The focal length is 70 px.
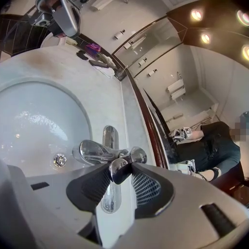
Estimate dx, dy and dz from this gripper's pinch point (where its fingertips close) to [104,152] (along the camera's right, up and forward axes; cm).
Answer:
(-2.3, 0.7, 1.7)

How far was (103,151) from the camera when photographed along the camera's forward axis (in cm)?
12.1

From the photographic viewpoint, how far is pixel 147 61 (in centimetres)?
92.6

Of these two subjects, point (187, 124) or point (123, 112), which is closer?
point (123, 112)

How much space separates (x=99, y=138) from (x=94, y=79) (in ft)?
1.101

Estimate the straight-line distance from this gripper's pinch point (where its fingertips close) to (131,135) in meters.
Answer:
0.209

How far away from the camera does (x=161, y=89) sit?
125.9 centimetres

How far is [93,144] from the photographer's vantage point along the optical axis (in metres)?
0.095

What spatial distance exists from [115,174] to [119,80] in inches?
32.29

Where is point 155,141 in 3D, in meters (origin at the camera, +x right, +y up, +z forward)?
(0.100, -0.054, 0.224)

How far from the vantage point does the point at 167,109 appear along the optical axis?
1593 millimetres

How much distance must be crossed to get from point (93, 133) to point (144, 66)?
4.317 ft

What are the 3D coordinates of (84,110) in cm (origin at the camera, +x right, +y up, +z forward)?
(-13.2, 4.7, 22.2)

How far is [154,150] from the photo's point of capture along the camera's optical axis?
0.211 m

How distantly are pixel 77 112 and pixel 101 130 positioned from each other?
0.324ft

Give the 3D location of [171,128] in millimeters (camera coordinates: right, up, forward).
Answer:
(1013, -73, 1426)

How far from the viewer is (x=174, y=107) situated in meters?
1.469

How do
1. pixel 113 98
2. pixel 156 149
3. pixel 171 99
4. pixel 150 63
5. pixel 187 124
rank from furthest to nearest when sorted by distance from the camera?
pixel 171 99, pixel 187 124, pixel 150 63, pixel 113 98, pixel 156 149

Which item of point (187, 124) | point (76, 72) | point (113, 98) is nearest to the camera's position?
point (76, 72)

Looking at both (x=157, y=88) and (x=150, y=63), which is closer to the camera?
(x=150, y=63)

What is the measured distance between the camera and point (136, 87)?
0.436 metres

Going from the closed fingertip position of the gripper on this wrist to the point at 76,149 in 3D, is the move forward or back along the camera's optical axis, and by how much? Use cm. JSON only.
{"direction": "back", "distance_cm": 2.8}

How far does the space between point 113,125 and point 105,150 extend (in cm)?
17.9

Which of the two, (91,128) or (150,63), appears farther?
(150,63)

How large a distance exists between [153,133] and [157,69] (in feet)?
4.195

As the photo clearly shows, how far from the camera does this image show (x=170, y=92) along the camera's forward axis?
4.090 feet

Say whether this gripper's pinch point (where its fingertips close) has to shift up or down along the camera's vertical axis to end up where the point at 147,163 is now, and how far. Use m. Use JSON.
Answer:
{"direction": "down", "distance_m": 0.067}
